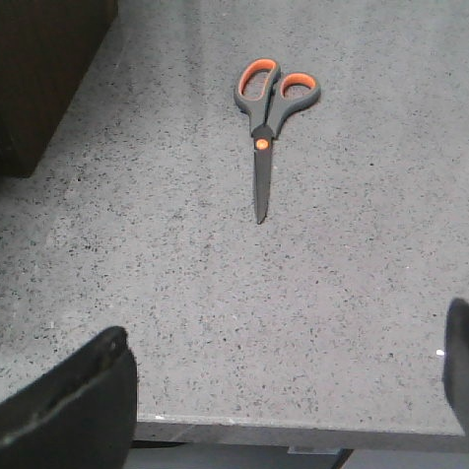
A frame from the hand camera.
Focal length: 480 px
Q1. Left of the end effector or right of it, where's the scissors?
A1. Left

Q2. how far away is the scissors from the camera in this shot
A rough figure will do. Say it as you would aloud.
A2. Forty-four centimetres

